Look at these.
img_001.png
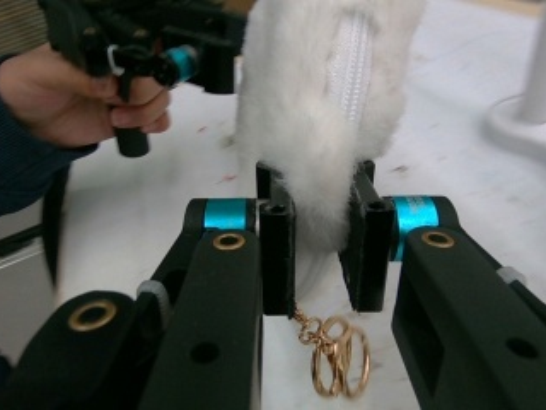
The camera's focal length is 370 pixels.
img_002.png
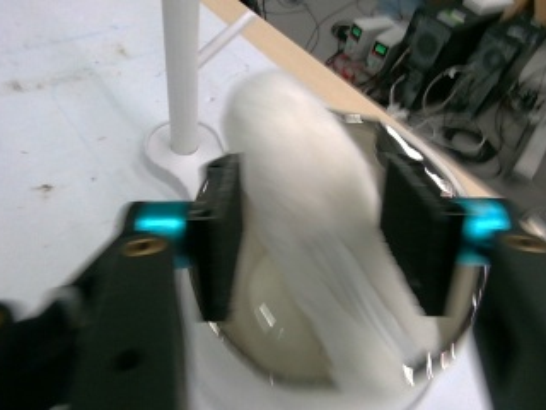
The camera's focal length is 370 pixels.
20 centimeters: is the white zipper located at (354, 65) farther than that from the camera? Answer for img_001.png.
Nope
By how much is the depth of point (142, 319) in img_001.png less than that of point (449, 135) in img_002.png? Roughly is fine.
140 centimeters
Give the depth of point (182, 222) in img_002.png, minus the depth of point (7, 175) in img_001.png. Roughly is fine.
-19 centimeters
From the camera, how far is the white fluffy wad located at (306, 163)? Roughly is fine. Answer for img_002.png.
Approx. 11 centimeters
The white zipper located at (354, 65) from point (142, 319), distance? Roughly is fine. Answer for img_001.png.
Approx. 8 centimeters
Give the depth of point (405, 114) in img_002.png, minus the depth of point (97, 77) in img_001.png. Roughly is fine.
129 centimeters
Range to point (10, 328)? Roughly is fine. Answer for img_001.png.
Approx. 139 centimeters
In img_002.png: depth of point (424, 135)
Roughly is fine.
Approx. 144 centimeters
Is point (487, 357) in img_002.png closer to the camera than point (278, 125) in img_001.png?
Yep
